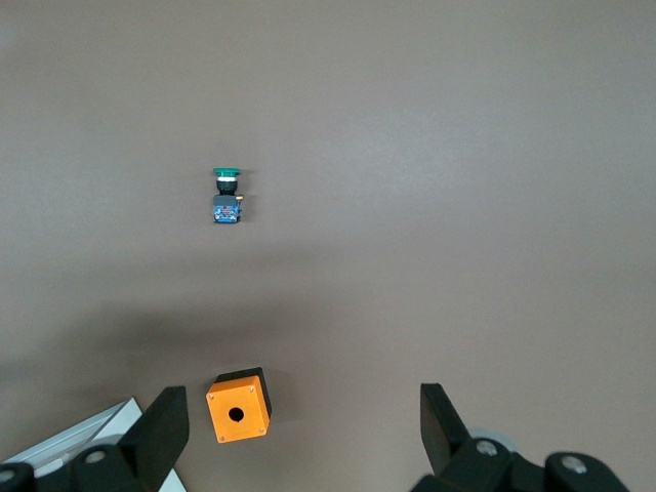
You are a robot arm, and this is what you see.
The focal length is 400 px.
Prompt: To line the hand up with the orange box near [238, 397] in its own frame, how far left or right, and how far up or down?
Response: left by 117 mm, down by 199 mm

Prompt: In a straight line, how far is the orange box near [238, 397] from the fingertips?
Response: around 446 mm

